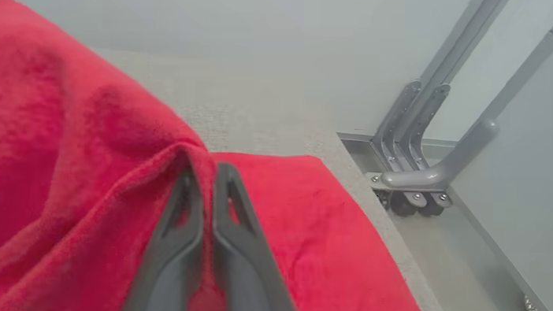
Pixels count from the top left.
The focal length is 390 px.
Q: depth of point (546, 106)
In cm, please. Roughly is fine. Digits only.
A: 65
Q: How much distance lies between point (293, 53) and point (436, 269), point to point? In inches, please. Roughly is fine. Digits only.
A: 18
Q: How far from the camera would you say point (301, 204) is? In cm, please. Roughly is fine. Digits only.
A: 27
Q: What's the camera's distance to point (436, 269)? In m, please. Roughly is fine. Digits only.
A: 0.74
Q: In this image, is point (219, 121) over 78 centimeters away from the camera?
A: no
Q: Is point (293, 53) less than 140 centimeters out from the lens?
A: yes
